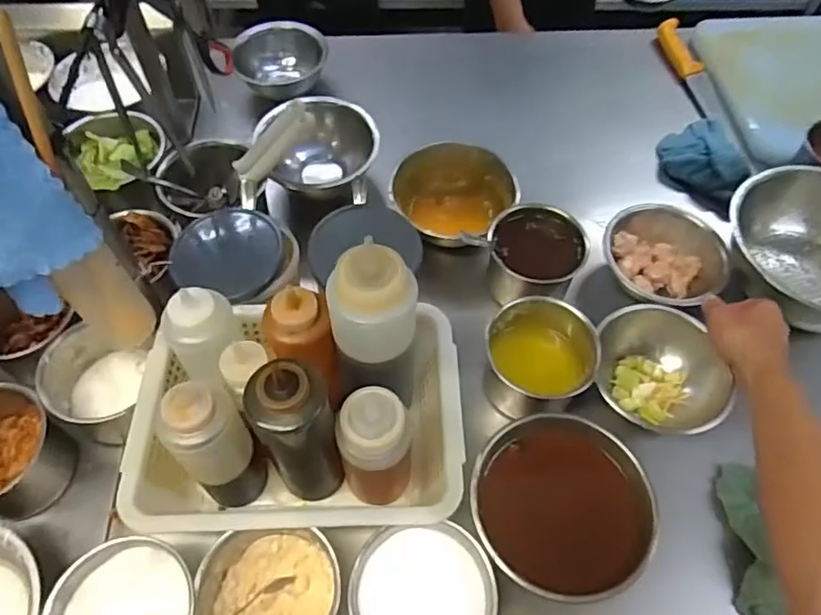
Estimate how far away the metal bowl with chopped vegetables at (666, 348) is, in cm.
65.2
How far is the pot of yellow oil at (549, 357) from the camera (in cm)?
64.4
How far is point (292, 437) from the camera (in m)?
0.491
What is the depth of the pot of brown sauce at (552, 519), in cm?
57.6
